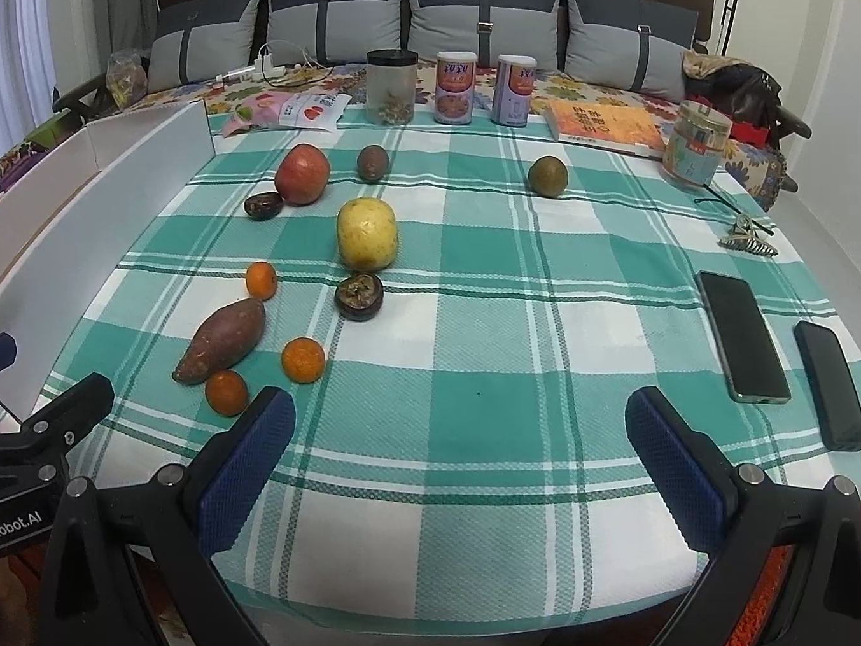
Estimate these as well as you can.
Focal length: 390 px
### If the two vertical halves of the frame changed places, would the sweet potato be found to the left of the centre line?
no

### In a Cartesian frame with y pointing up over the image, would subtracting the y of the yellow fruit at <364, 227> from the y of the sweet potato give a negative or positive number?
negative

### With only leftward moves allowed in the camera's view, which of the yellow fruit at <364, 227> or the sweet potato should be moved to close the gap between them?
the yellow fruit

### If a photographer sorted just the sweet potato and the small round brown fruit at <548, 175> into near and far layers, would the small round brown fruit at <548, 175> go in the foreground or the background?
the background

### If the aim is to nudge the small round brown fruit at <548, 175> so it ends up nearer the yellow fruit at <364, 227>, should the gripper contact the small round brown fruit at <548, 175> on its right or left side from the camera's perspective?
right

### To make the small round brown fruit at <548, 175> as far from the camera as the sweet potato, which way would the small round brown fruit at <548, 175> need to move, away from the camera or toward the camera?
toward the camera

